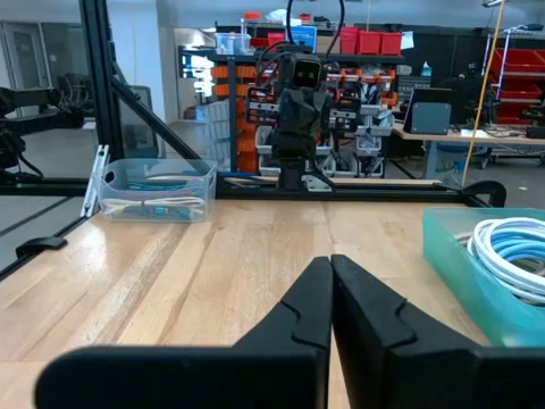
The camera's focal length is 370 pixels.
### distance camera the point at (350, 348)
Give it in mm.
80 millimetres.

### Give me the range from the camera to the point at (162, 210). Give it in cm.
64.2 centimetres.

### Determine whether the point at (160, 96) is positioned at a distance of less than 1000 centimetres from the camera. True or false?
True.

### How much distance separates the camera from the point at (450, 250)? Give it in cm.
43.1 centimetres.

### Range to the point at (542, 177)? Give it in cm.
423.2 centimetres.

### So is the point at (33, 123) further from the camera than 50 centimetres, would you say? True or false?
True.

